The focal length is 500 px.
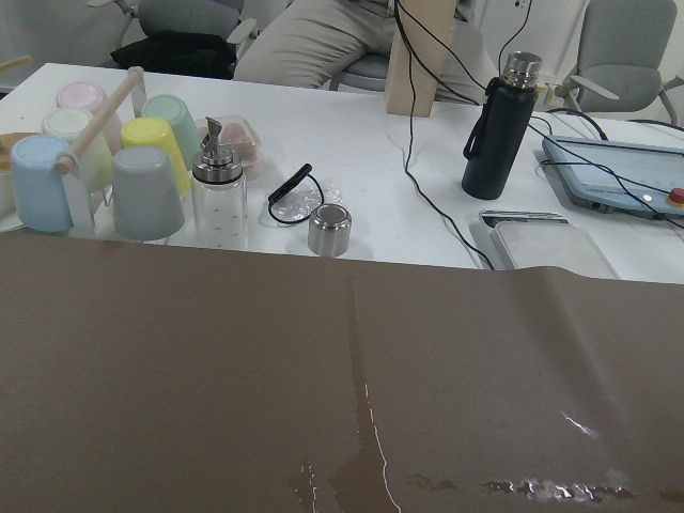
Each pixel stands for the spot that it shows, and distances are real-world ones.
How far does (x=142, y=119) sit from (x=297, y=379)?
366 mm

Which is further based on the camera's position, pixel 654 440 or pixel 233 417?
pixel 654 440

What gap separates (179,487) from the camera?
32.9 cm

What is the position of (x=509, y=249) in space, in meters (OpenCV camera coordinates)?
(0.226, -0.013, 0.676)

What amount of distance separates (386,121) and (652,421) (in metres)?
0.755

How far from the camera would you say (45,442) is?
1.118ft

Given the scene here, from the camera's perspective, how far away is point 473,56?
1226mm

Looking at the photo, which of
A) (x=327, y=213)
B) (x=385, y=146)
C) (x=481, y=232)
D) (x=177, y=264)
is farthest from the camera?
(x=385, y=146)

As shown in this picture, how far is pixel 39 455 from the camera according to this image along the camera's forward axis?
33.3cm

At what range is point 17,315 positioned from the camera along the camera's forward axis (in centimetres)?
41.8

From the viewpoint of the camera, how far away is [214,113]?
37.61 inches

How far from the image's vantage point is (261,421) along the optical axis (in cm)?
37.1

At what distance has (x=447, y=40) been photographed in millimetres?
952

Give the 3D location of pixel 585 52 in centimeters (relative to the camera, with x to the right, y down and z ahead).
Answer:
(87.9, -75.0, 179.8)

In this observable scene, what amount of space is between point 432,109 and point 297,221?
1.719 feet

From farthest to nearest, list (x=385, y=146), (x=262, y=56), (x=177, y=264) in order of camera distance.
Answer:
(x=262, y=56), (x=385, y=146), (x=177, y=264)

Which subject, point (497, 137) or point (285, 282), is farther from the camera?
point (497, 137)

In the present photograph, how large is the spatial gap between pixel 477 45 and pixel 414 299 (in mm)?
981

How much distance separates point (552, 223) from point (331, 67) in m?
0.760

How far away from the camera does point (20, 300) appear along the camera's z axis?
43.1cm

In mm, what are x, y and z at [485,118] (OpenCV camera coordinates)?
(219, -216, 760)

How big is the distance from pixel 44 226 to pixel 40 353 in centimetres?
19.3

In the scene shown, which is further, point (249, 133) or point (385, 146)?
point (385, 146)
